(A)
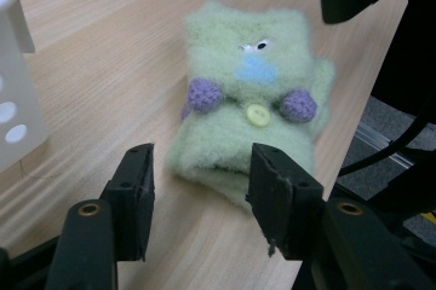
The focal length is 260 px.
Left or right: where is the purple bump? right
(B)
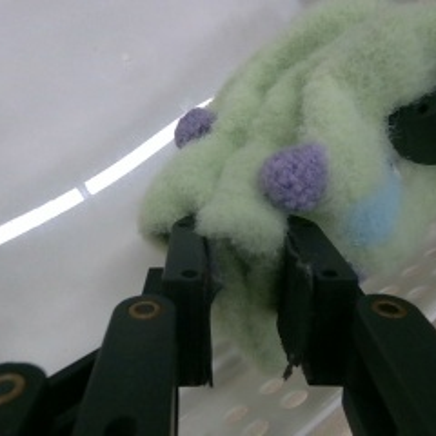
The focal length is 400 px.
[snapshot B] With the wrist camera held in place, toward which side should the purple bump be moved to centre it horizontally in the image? left
